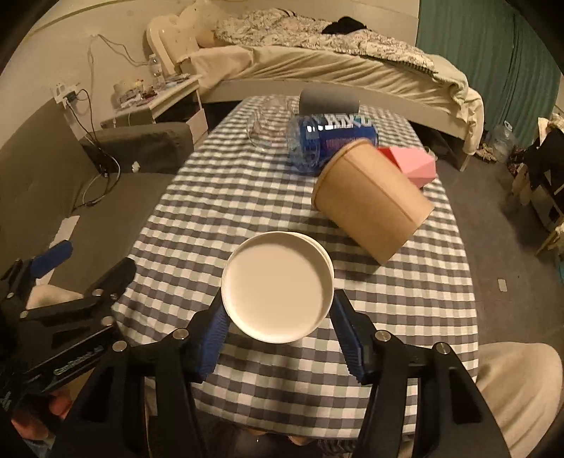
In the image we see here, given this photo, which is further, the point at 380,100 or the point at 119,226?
the point at 380,100

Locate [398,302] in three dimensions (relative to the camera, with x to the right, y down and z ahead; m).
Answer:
(0.107, 0.060, 0.173)

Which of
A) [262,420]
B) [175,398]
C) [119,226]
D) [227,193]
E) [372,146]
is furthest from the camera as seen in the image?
[119,226]

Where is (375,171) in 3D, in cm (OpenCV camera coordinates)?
(7.5, -5.2, 15.7)

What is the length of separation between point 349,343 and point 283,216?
17.1cm

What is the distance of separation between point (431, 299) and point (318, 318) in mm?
154

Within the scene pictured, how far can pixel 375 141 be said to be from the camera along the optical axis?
24.1cm

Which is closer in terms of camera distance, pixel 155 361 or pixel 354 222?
pixel 155 361

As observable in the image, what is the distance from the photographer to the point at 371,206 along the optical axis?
0.515ft

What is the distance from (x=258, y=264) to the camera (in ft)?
0.335

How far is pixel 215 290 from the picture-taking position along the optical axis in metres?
0.185

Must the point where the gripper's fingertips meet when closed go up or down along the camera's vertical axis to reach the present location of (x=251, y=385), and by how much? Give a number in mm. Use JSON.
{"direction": "down", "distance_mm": 78}

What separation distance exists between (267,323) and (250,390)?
9.2 centimetres

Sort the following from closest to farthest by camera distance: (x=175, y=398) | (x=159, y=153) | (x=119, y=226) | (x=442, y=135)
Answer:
1. (x=175, y=398)
2. (x=119, y=226)
3. (x=159, y=153)
4. (x=442, y=135)

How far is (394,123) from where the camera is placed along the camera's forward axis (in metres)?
0.377

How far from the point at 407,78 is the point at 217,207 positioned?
1.269m

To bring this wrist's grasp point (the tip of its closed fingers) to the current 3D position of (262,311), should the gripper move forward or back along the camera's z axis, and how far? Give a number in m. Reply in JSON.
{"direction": "back", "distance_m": 0.036}

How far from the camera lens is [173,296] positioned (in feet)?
0.590

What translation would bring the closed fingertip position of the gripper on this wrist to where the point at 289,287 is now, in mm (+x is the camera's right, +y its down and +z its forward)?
(2, -13, -32)

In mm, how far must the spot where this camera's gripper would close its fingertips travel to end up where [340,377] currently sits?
86

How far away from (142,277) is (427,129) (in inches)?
76.03

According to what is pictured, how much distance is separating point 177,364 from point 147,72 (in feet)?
5.125

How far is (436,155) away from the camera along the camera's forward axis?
1.230m

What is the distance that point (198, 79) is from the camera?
0.943 m

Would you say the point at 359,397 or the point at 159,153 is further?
the point at 159,153

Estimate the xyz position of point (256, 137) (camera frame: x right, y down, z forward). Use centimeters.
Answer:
(-4.2, -16.2, 32.7)

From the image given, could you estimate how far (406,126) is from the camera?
1.228 feet
